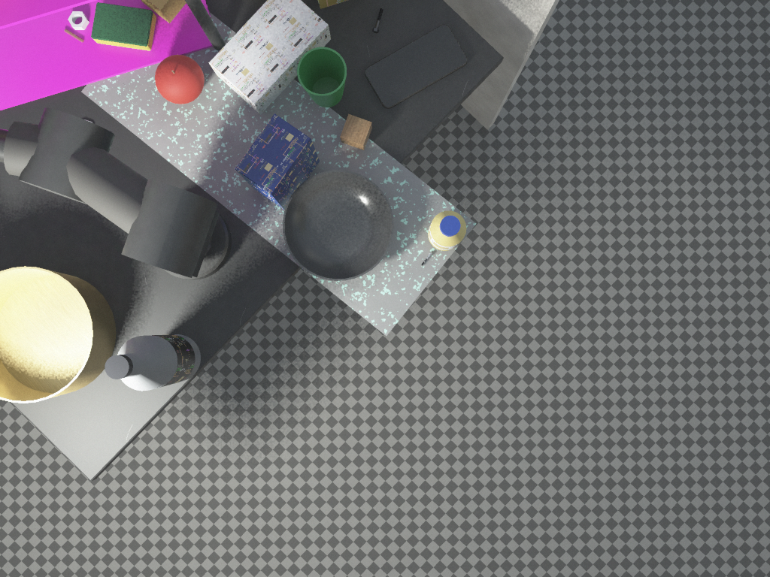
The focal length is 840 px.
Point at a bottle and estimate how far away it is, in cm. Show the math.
Position in the image: (447, 231)
Edge pixels: (432, 223), (463, 238)
Size in the image = sqrt((463 - 432)^2 + (238 - 223)^2) = 34 px
True size ≈ 5.2 cm
Distance = focal length * true size / size in the image = 840 * 5.2 / 34 = 128.5 cm
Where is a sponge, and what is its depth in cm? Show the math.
Position in the image: (123, 26)
Edge pixels: (93, 22), (153, 30)
Size in the image = sqrt((153 - 93)^2 + (30 - 22)^2) = 61 px
True size ≈ 9.7 cm
Distance = focal length * true size / size in the image = 840 * 9.7 / 61 = 133.6 cm
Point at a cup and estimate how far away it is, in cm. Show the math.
Position in the image: (322, 75)
Edge pixels: (321, 47), (321, 106)
Size in the image = 106 - 47 = 59 px
True size ≈ 8.9 cm
Distance = focal length * true size / size in the image = 840 * 8.9 / 59 = 126.7 cm
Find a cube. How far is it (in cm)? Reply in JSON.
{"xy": [356, 131], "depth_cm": 131.6}
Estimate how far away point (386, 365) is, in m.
2.040
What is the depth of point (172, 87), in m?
1.293
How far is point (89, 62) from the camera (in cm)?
135.4
